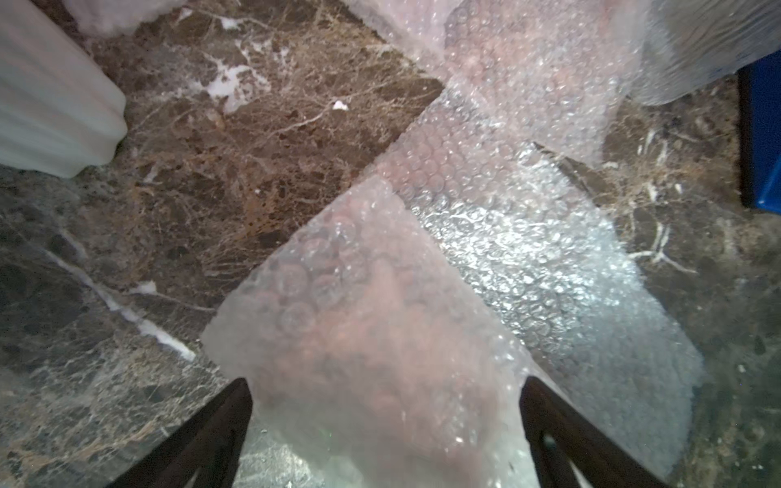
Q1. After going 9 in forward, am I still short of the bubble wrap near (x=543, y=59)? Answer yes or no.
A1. no

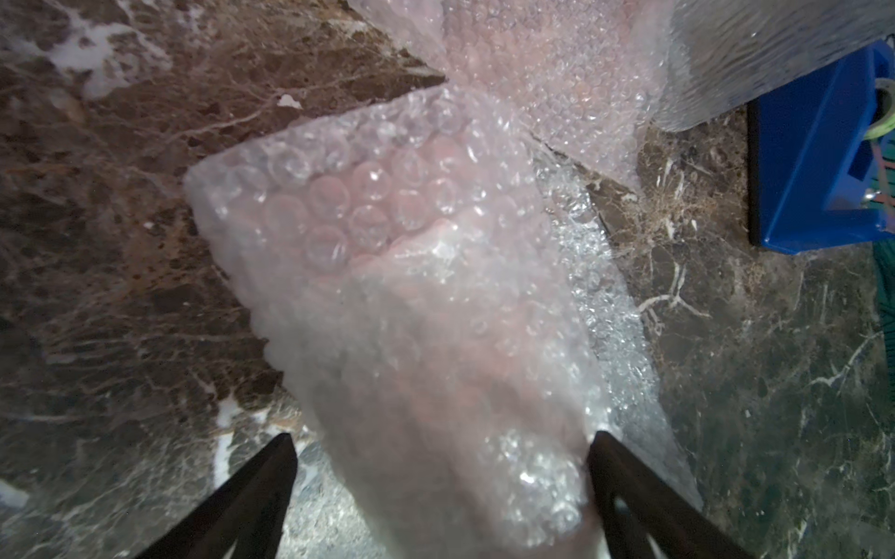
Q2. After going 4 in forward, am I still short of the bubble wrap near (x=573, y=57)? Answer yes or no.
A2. yes

